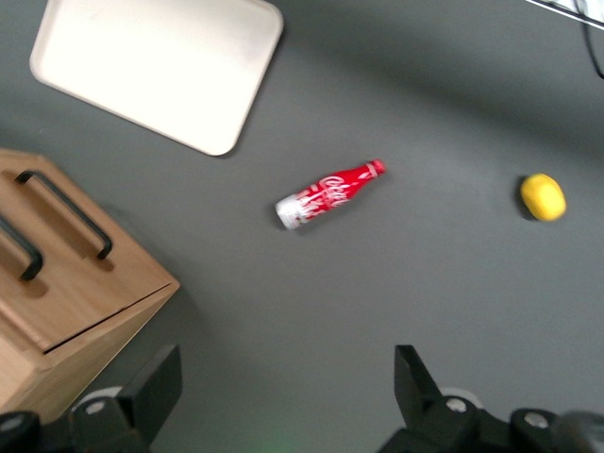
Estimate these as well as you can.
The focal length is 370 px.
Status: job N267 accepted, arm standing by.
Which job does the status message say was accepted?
The accepted job is N267.

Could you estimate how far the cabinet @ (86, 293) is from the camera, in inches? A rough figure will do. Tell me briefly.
Roughly 18 in from the viewpoint.

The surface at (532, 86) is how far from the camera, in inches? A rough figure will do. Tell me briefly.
Roughly 24 in from the viewpoint.

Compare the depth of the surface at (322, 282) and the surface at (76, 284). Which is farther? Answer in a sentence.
The surface at (322, 282) is farther.

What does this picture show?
A red and white Coca-Cola bottle and a yellow lemon-like object lie on a grey surface near a cream tray and a wooden box with black handles, with black gripper parts at the bottom edge.

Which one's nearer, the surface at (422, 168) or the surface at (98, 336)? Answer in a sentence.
The surface at (98, 336) is closer.

